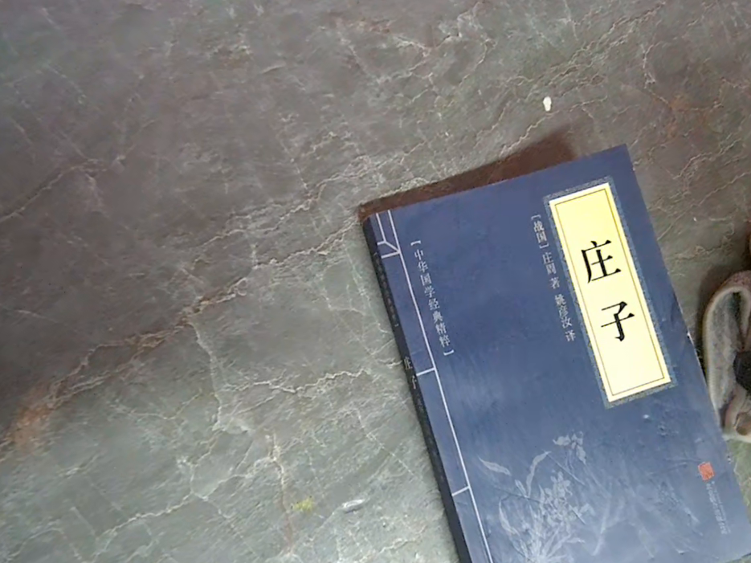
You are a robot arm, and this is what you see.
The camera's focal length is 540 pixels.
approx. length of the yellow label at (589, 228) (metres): 0.096
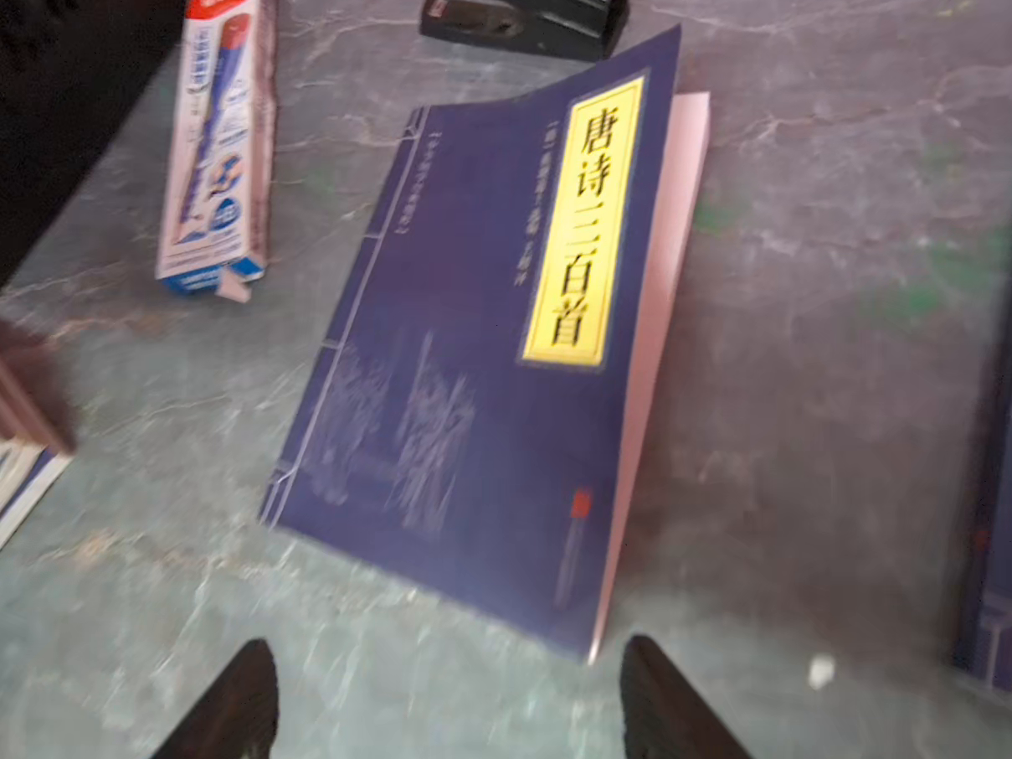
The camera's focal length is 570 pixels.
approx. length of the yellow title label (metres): 0.093
